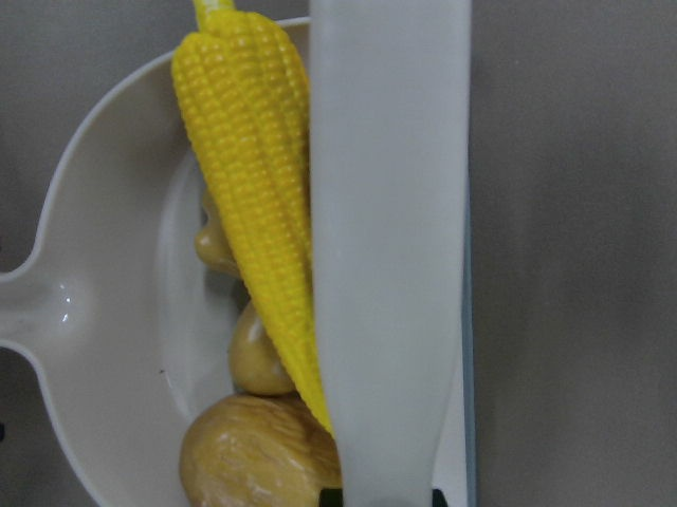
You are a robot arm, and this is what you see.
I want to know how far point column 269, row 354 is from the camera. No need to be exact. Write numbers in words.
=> Twenty-one centimetres.
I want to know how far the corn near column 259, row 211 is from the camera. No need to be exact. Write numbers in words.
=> Sixteen centimetres.
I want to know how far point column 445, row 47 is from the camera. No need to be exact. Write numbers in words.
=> Eleven centimetres.
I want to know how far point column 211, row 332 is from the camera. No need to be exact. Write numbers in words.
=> Twenty-five centimetres.
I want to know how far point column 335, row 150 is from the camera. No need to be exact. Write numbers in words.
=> Eleven centimetres.
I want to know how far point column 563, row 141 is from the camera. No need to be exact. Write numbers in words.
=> Twenty centimetres.
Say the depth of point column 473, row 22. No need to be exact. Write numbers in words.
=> Twenty-one centimetres.
